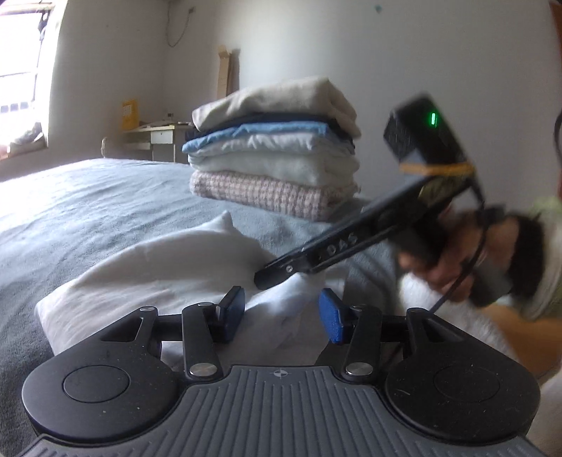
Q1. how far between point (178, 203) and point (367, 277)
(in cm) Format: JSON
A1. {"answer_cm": 35.0}

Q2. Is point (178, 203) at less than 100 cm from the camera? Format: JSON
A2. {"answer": true}

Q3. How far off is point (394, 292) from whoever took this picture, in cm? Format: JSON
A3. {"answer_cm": 27.7}

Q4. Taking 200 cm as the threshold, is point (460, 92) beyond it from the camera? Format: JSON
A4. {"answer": false}

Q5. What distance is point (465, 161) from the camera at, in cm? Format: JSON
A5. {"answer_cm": 13.8}

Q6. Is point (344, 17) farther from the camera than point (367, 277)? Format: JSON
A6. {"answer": true}

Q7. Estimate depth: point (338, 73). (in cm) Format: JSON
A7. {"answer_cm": 145.4}

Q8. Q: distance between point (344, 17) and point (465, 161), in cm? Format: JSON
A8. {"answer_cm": 178.4}

